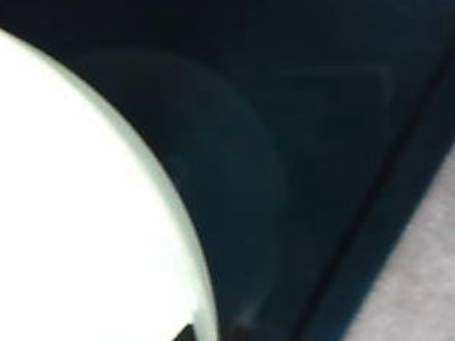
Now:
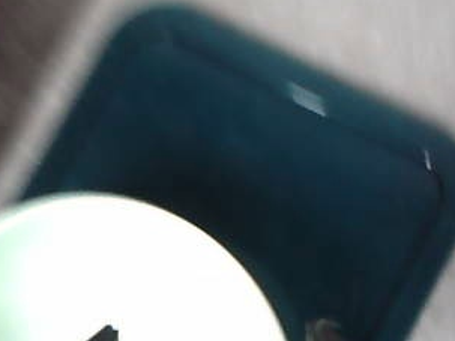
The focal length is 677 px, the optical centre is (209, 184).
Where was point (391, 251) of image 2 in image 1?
[404, 69]
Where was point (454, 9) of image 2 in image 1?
out of view
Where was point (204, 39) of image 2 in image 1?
out of view
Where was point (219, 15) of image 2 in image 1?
out of view
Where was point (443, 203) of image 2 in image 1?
out of view
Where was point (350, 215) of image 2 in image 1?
[343, 17]
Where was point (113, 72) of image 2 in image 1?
out of view
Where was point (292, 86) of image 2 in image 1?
out of view
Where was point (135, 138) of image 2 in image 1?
out of view
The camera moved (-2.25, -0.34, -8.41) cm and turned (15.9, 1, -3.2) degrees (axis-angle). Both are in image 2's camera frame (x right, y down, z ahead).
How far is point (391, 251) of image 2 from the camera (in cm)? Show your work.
In image 1: (404, 69)
Lens distortion: small
Without the rotation = (404, 69) rotated by (-15.9, -1, 3.2) degrees = (391, 269)
Parallax in y = 269 - 251 = 18 px
Pixels from centre = 269 - 184 = 85 px
Depth = (focal length * move down - pixels from centre * move ahead) / parallax = (677 * (-0.34) - 85 * (-8.41)) / 18 = (-230.18 - (-714.85)) / 18 = 484.67 / 18 = 26.9 cm
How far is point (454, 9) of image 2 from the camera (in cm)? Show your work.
In image 1: out of view, so can't triangulate
Depth ≈ 27.7 cm
